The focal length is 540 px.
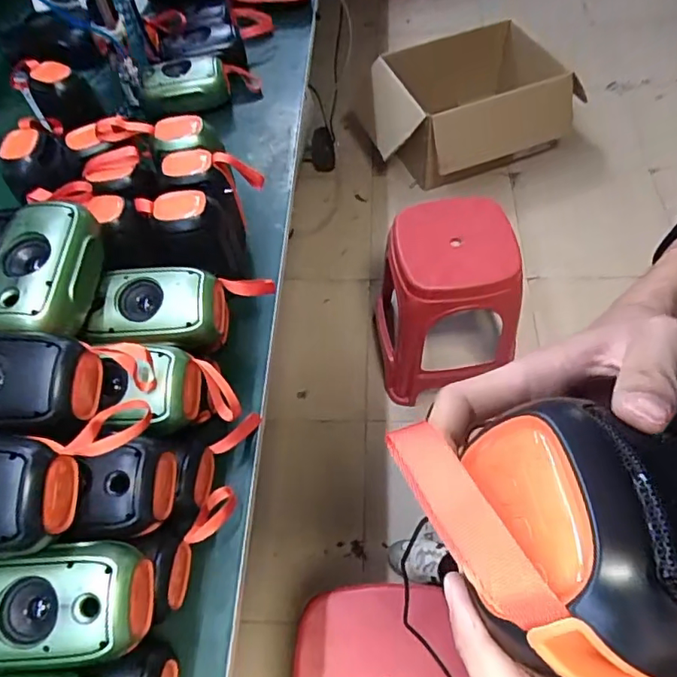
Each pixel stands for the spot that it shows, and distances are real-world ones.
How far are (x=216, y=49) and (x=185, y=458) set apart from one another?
94.4cm

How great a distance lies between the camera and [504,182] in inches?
97.95

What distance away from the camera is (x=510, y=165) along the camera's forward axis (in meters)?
2.404

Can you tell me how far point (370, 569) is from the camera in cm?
131.8

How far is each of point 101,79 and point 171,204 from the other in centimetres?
48.6

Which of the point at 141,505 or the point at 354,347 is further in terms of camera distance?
the point at 354,347

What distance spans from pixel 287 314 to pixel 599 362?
5.294 feet

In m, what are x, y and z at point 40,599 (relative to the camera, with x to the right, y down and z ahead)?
(-0.251, 0.220, 0.461)

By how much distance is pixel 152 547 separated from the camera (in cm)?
54.0

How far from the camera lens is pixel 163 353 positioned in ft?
1.860

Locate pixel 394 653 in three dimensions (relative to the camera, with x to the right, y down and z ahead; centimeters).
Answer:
(8.5, 47.5, 80.7)

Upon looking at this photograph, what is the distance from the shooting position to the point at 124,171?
717 mm

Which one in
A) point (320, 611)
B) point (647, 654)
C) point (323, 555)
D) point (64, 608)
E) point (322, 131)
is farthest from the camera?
point (322, 131)

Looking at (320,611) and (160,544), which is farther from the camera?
(320,611)

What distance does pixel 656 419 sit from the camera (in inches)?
6.75

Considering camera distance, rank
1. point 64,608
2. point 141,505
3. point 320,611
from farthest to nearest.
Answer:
point 320,611 > point 141,505 > point 64,608

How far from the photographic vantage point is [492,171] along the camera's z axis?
2422 mm

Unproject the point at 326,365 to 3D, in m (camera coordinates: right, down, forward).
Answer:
(-0.038, 0.088, 1.714)

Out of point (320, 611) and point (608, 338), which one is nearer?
point (608, 338)

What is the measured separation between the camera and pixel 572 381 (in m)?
0.223

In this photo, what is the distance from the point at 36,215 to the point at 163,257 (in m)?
0.163

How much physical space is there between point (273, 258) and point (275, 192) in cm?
13.2

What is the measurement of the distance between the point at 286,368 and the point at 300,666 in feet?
3.064
